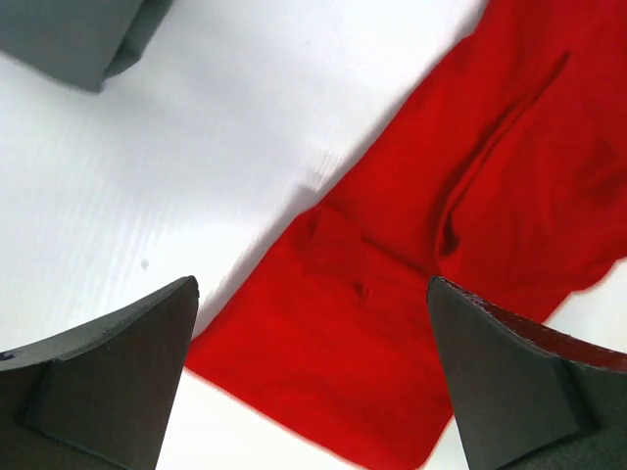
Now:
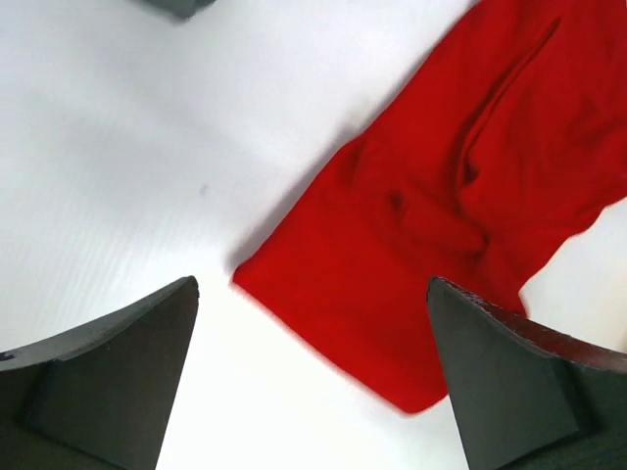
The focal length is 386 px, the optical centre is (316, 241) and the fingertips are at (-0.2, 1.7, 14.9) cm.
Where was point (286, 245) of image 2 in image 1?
[239, 321]
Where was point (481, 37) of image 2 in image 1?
[466, 81]
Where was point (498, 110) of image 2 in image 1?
[489, 162]
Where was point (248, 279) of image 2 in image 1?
[199, 358]
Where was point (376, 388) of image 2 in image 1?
[353, 458]
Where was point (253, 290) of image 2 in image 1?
[205, 369]
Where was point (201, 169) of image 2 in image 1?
[139, 244]
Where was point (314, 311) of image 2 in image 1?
[276, 388]
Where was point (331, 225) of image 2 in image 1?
[289, 299]
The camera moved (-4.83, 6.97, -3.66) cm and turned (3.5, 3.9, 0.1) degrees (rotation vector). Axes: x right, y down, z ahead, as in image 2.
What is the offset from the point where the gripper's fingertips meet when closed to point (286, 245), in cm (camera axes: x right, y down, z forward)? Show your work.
In image 1: (239, 321)
Lens distortion: small
With the camera's turn undone = (239, 321) rotated by (-3.5, -3.9, -0.1) degrees = (210, 348)
Shift in y = 348 - 245 = 103 px
Pixels from centre = 348 - 241 = 107 px
Depth = (focal length * move down - pixels from centre * move ahead) / shift = (386 * 6.97 - 107 * (-3.66)) / 103 = (2690.42 - (-391.62)) / 103 = 3082.04 / 103 = 29.9 cm
Right of the camera = (x - centre x) * depth / focal length = (286 - 316) * 29.9 / 386 = -2.3 cm
Down from the camera = (y - centre y) * depth / focal length = (245 - 241) * 29.9 / 386 = 0.3 cm
From the fingertips = (right, down, depth) - fingertips = (-2.3, 0.3, 29.9) - (-0.2, 1.7, 14.9) = (-2.1, -1.4, 15.0) cm
Between the fingers? no
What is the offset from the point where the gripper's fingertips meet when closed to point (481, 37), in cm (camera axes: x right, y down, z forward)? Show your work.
In image 1: (466, 81)
Lens distortion: small
With the camera's turn undone = (466, 81) rotated by (-3.5, -3.9, -0.1) degrees = (433, 111)
Shift in y = 111 - 37 = 74 px
Pixels from centre = 111 - 241 = -130 px
Depth = (focal length * move down - pixels from centre * move ahead) / shift = (386 * 6.97 - (-130) * (-3.66)) / 74 = (2690.42 - 475.8) / 74 = 2214.62 / 74 = 29.9 cm
Right of the camera: about 13.0 cm
Down from the camera: about -16.0 cm
From the fingertips = (right, down, depth) - fingertips = (13.0, -16.0, 29.9) - (-0.2, 1.7, 14.9) = (13.2, -17.7, 15.0) cm
Between the fingers? no
